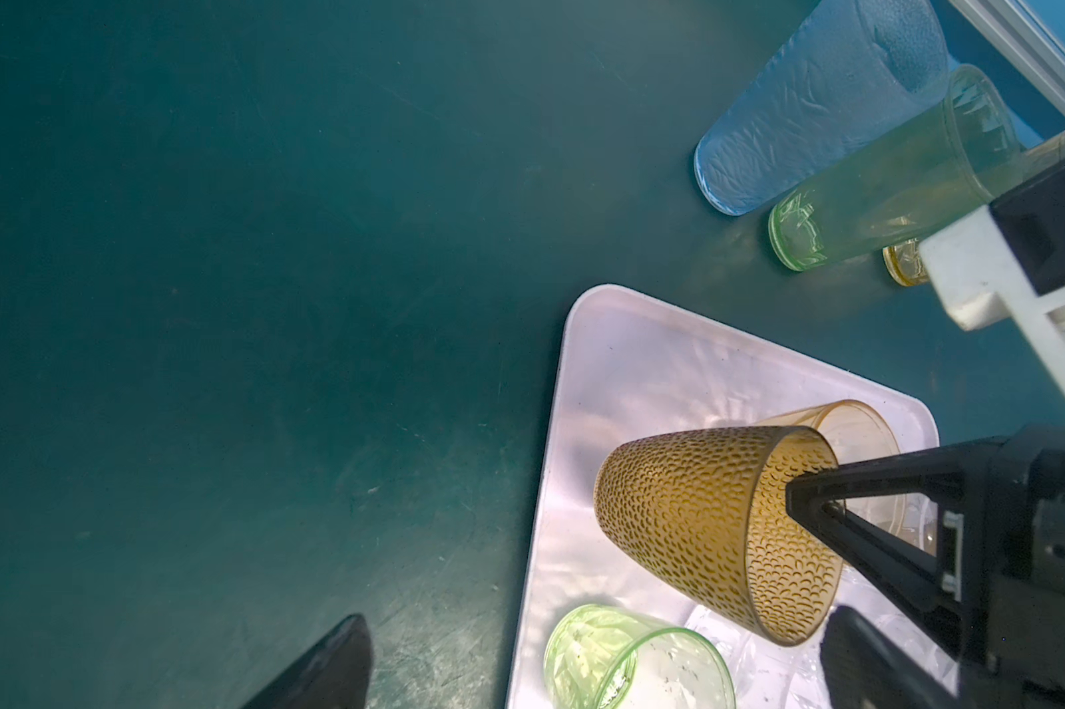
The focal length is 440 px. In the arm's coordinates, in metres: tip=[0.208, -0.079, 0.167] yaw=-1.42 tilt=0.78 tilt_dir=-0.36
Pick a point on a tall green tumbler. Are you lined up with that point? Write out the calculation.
Tall green tumbler: pixel (944, 163)
Going straight down, the gripper lands at: (458, 537)
Gap right in the image ≈ 0.234 m
Gap up in the image ≈ 0.191 m
Image right, in the arm's axes = (cos(yaw), sin(yaw)) = (cos(-1.42), sin(-1.42)) = (0.150, -0.989)
Image up, in the arm's axes = (-sin(yaw), cos(yaw)) = (0.989, 0.150)
Move = gap right * image right + gap up * image up = 0.234 * (0.150, -0.989) + 0.191 * (0.989, 0.150) = (0.224, -0.203) m
New position = tip + move = (0.208, -0.079) + (0.224, -0.203) = (0.432, -0.282) m
Distance to move = sqrt(0.224^2 + (-0.203)^2) = 0.302 m
Lined up (within 0.02 m)? 0.302 >= 0.02, so no
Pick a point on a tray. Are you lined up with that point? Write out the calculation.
Tray: pixel (660, 371)
Going straight down, the gripper lands at: (458, 537)
Gap right in the image ≈ 0.125 m
Gap up in the image ≈ 0.091 m
Image right, in the arm's axes = (cos(yaw), sin(yaw)) = (cos(-1.42), sin(-1.42)) = (0.150, -0.989)
Image up, in the arm's axes = (-sin(yaw), cos(yaw)) = (0.989, 0.150)
Move = gap right * image right + gap up * image up = 0.125 * (0.150, -0.989) + 0.091 * (0.989, 0.150) = (0.109, -0.110) m
New position = tip + move = (0.208, -0.079) + (0.109, -0.110) = (0.317, -0.189) m
Distance to move = sqrt(0.109^2 + (-0.110)^2) = 0.155 m
Lined up (within 0.02 m)? 0.155 >= 0.02, so no
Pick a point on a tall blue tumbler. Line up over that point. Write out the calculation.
Tall blue tumbler: pixel (855, 74)
Going straight down, the gripper lands at: (458, 537)
Gap right in the image ≈ 0.164 m
Gap up in the image ≈ 0.218 m
Image right, in the arm's axes = (cos(yaw), sin(yaw)) = (cos(-1.42), sin(-1.42)) = (0.150, -0.989)
Image up, in the arm's axes = (-sin(yaw), cos(yaw)) = (0.989, 0.150)
Move = gap right * image right + gap up * image up = 0.164 * (0.150, -0.989) + 0.218 * (0.989, 0.150) = (0.240, -0.129) m
New position = tip + move = (0.208, -0.079) + (0.240, -0.129) = (0.448, -0.208) m
Distance to move = sqrt(0.240^2 + (-0.129)^2) = 0.272 m
Lined up already (within 0.02 m)? 0.272 >= 0.02, so no
